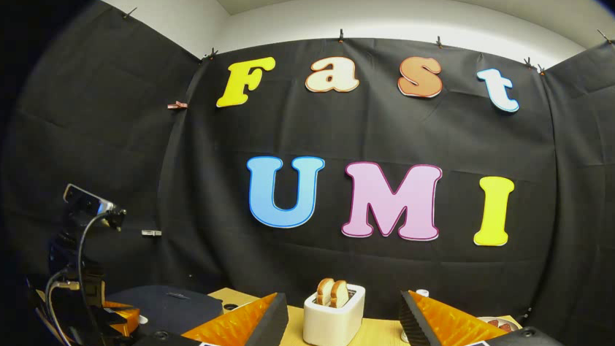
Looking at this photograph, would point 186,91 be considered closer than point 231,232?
No

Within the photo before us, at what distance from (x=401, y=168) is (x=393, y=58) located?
2.107ft

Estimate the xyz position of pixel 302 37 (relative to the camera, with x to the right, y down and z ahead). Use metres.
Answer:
(-0.065, -0.896, 1.155)

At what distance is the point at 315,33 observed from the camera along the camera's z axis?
3.774 feet

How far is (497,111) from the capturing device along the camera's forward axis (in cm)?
75.8

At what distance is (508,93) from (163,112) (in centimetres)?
169.8

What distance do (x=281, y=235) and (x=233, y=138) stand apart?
0.52 metres

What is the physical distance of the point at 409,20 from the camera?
1073 millimetres

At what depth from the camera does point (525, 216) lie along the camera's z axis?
0.62 m

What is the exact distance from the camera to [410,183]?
78.6 cm

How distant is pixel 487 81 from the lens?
801 millimetres

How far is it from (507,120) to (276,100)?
1.05 meters

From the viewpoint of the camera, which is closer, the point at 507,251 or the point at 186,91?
the point at 507,251

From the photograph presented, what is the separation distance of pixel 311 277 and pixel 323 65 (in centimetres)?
105.1

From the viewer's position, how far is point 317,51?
1.04 m

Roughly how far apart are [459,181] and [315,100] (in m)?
0.69

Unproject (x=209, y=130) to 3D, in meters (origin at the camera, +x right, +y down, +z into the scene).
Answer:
(-0.459, -0.227, 1.002)

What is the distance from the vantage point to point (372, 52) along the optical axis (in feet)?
3.22

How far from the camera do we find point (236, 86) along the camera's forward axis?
1047 mm

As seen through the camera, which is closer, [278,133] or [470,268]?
[470,268]

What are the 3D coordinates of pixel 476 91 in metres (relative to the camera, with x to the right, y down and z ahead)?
(0.747, -0.453, 0.807)
